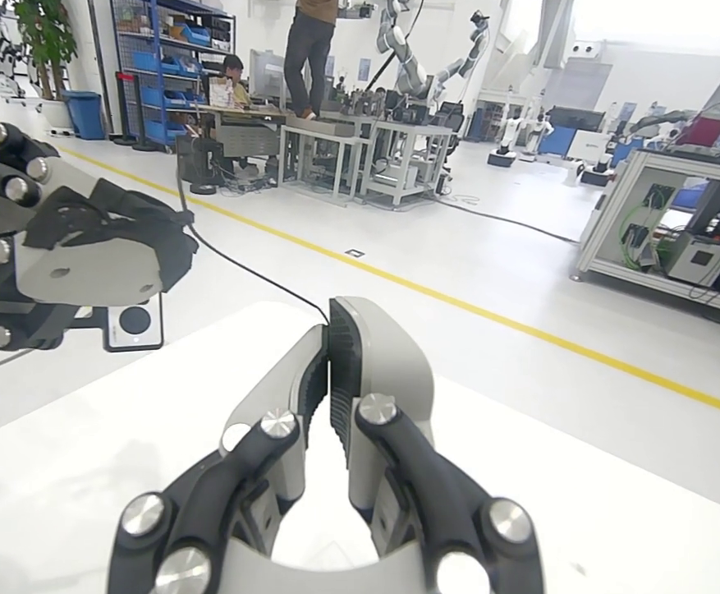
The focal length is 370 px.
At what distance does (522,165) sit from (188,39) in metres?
5.514

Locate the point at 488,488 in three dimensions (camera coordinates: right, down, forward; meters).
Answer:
(0.134, 0.207, 0.391)

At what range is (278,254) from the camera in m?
2.551

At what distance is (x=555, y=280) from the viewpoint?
9.881 ft

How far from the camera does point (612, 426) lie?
159.7cm

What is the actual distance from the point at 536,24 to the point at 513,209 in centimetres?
313.3

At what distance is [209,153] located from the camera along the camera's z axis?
3567 millimetres

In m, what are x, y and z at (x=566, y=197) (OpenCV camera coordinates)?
(2.840, -1.356, 5.552)

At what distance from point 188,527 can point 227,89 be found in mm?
4311

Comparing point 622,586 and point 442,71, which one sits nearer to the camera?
point 622,586

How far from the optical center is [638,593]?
327mm

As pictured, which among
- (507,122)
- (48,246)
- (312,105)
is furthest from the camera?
(507,122)

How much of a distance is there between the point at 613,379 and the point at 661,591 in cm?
186.6

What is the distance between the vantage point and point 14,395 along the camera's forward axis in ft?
3.620

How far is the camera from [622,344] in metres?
2.232

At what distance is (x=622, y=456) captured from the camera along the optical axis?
145.1cm

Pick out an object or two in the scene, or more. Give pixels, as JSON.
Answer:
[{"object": "zip tie", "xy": [253, 269]}]

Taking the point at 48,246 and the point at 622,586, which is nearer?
the point at 48,246
